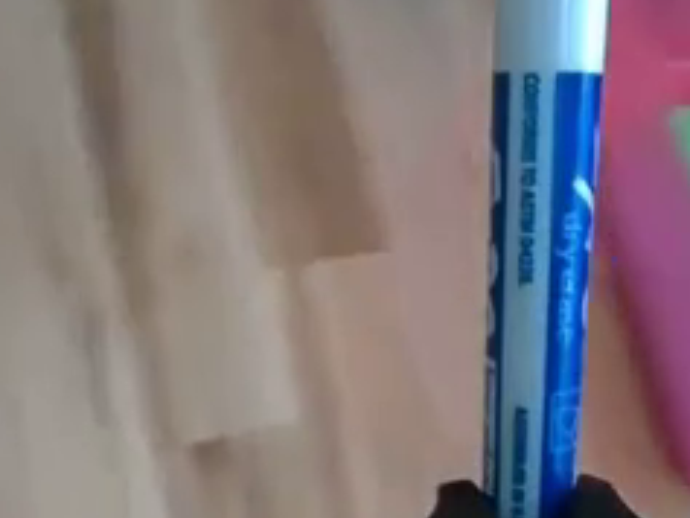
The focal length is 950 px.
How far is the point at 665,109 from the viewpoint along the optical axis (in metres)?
0.277

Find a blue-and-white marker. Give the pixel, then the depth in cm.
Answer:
(548, 129), 8.6 cm

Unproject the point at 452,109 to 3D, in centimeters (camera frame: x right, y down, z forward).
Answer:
(3.8, -5.1, 33.3)

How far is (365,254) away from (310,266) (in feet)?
0.062

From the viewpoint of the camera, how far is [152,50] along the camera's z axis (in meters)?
0.307

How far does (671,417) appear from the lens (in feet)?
0.984

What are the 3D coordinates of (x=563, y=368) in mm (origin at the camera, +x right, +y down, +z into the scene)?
(22, 11, 92)

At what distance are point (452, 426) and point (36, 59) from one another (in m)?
0.165

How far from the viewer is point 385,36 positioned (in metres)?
0.335

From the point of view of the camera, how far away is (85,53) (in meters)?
0.300

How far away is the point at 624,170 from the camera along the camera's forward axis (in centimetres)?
30.4

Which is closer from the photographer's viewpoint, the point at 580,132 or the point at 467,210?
the point at 580,132

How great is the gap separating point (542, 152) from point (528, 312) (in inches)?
0.61

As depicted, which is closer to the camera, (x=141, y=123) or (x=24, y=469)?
(x=24, y=469)

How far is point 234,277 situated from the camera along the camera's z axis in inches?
11.40

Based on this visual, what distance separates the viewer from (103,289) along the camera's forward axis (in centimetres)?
27.7

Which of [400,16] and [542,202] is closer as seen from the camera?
[542,202]
